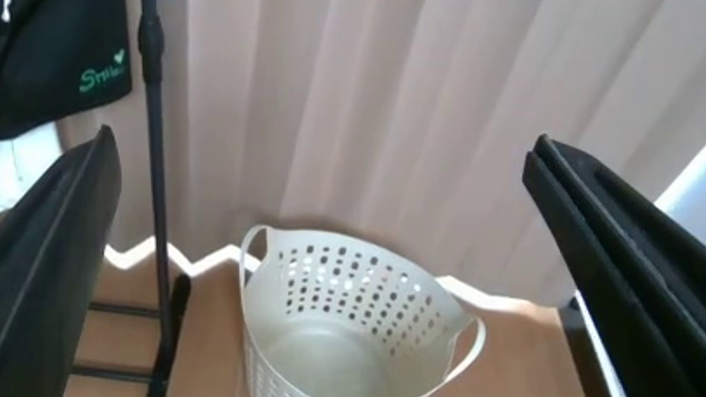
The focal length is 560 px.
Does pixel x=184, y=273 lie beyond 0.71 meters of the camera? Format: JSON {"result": true}
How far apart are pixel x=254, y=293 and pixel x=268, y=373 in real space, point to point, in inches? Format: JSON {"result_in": 7.5}
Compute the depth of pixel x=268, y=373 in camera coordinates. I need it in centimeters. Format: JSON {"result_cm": 96.5}
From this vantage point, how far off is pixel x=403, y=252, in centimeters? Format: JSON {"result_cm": 146.5}
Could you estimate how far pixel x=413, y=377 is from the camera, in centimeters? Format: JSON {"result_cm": 119.3}
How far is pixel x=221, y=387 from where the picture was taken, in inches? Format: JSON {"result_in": 48.3}
